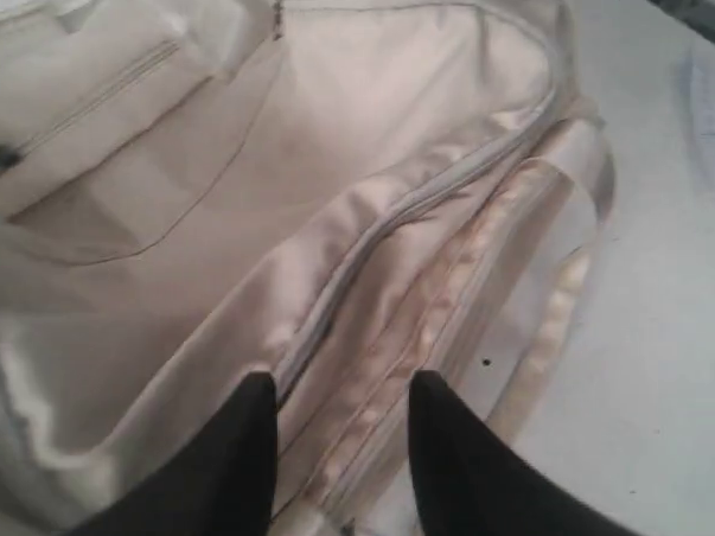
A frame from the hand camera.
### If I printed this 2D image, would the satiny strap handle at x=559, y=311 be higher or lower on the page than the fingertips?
higher

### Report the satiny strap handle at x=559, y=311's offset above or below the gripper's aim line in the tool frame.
0.103 metres down

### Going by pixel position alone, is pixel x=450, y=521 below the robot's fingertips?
yes

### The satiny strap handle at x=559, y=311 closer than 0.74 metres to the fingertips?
yes

